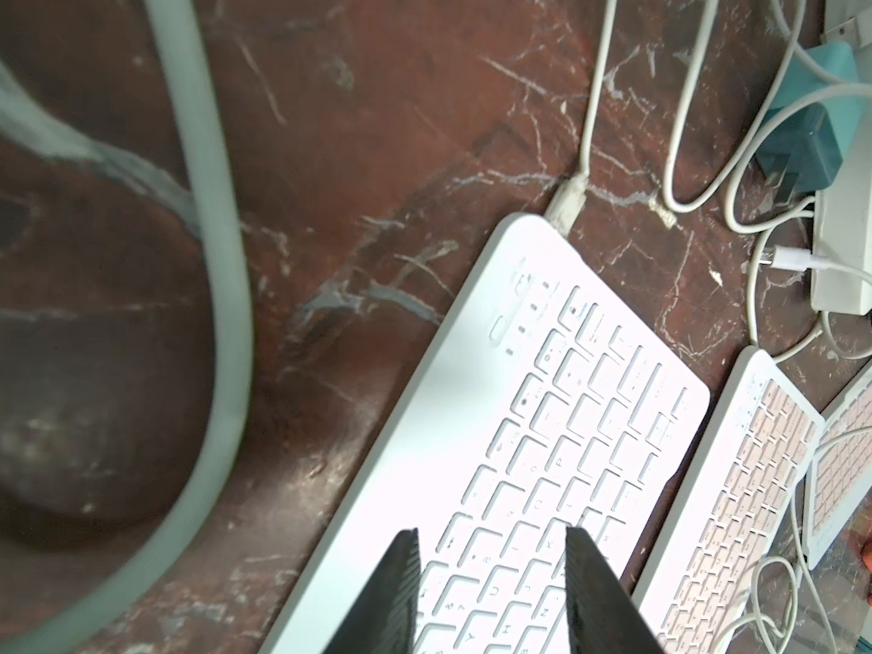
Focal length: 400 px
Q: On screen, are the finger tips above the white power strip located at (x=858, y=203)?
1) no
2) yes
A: 1
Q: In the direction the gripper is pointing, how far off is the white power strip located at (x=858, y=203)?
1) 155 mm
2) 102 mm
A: 1
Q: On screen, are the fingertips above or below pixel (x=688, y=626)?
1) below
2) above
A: 2
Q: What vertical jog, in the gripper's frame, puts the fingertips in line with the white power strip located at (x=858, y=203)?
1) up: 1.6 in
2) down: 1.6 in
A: 1
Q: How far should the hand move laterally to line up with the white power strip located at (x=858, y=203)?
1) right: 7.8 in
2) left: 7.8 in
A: 1
